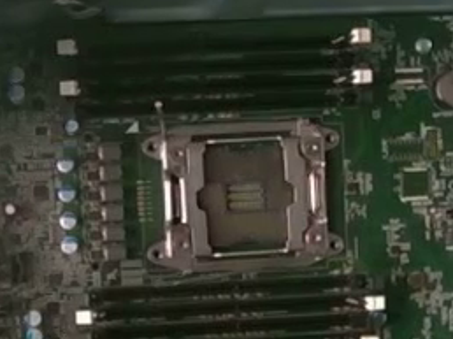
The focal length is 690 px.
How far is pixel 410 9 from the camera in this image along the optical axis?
1.254ft

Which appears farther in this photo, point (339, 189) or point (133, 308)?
point (339, 189)

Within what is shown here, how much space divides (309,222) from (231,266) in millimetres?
47

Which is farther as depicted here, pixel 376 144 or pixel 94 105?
pixel 376 144

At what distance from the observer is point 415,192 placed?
1.259ft

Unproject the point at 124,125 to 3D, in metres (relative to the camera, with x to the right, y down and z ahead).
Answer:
(-0.053, -0.022, 0.357)

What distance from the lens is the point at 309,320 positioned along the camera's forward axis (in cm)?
36.7

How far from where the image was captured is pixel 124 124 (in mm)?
357

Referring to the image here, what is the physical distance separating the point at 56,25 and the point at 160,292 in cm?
14.4

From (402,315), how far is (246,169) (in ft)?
0.377

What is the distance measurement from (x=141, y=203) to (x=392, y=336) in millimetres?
152

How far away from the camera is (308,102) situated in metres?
0.373

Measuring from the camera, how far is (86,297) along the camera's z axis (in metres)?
0.334

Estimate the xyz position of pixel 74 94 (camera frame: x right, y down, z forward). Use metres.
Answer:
(-0.076, -0.038, 0.343)

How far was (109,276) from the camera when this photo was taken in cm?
35.2

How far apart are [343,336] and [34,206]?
174mm

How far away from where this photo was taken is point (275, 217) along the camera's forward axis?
0.366m

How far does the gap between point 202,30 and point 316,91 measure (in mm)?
67

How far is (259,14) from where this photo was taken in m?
0.364

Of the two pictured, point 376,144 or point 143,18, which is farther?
point 376,144

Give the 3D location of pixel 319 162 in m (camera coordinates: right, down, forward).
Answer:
(0.046, -0.003, 0.370)
